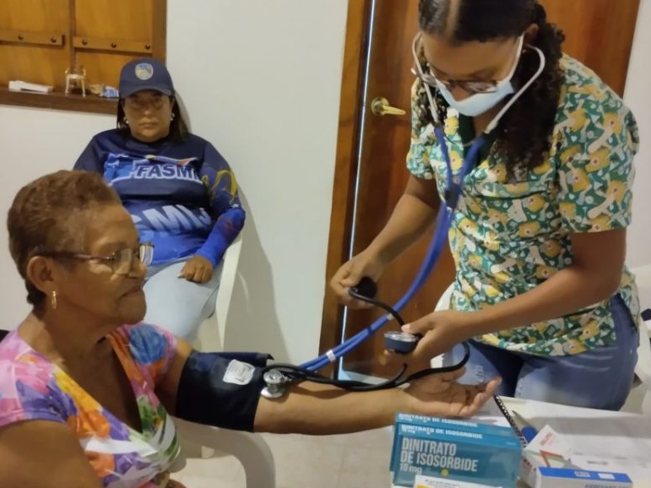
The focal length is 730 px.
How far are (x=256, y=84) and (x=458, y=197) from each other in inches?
58.6

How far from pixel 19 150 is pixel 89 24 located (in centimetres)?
55

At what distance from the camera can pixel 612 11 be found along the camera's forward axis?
7.82ft

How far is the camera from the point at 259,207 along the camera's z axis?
2.68 meters

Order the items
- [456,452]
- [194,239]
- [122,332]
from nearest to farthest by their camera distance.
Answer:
[456,452], [122,332], [194,239]

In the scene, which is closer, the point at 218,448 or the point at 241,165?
the point at 218,448

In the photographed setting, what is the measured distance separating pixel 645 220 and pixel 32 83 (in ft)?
7.68

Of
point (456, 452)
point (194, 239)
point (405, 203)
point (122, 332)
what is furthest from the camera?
point (194, 239)

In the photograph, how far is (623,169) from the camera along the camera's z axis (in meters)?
1.09

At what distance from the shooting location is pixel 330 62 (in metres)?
2.50

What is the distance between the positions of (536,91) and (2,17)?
243 cm

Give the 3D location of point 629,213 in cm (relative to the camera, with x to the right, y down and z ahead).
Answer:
(46, -5, 111)

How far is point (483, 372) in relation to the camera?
1.30 metres

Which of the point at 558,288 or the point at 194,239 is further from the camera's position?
the point at 194,239

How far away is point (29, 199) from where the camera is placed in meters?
1.05

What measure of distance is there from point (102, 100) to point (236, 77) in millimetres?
508

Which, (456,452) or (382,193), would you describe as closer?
(456,452)

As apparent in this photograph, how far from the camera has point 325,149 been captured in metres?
2.58

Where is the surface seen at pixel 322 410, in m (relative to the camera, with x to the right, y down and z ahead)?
(0.00, 0.29, 1.28)

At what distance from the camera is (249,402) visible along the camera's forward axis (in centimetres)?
127

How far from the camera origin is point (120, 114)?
102 inches

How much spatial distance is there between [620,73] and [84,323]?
1999 mm

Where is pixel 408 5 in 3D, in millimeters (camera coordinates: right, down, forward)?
(283, -816, 2521)
